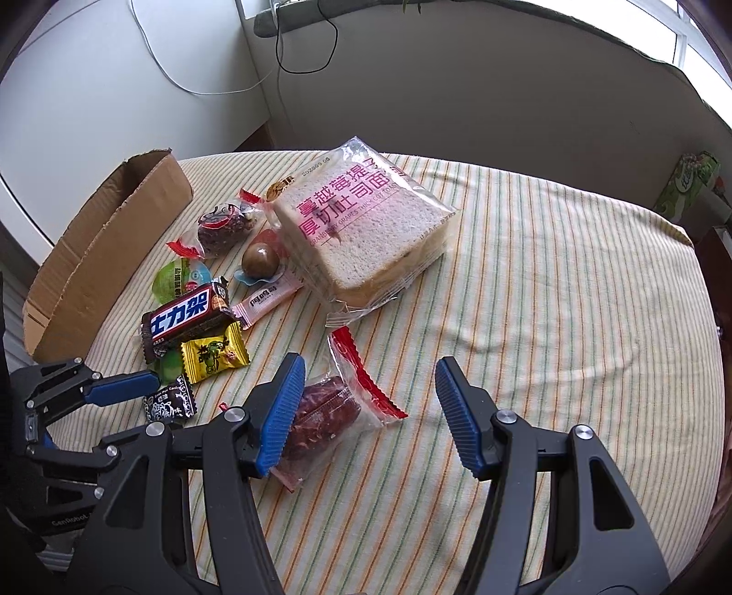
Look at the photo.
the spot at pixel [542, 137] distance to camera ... 469 mm
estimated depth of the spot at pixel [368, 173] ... 170 mm
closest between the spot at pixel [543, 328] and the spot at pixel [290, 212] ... the spot at pixel [543, 328]
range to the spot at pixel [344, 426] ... 113 mm
